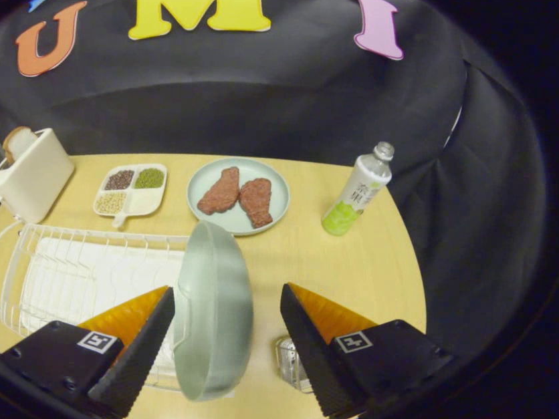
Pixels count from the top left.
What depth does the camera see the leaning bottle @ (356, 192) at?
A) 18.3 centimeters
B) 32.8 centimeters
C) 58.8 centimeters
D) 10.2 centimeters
B

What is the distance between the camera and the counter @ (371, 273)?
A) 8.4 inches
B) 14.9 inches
B

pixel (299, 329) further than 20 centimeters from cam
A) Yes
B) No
B

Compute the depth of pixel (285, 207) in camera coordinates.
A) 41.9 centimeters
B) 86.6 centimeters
A

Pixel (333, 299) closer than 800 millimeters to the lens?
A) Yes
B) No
A

